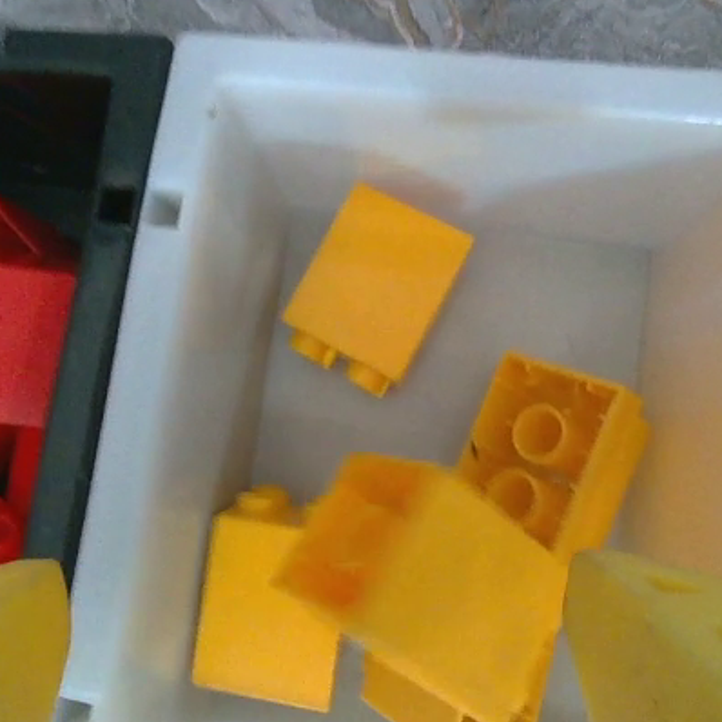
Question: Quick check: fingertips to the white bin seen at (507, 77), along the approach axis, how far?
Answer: 0.061 metres

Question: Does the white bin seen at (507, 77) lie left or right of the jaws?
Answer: Right

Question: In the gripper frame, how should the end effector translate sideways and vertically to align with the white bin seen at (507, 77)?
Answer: Right: 0.034 metres, up: 0.058 metres

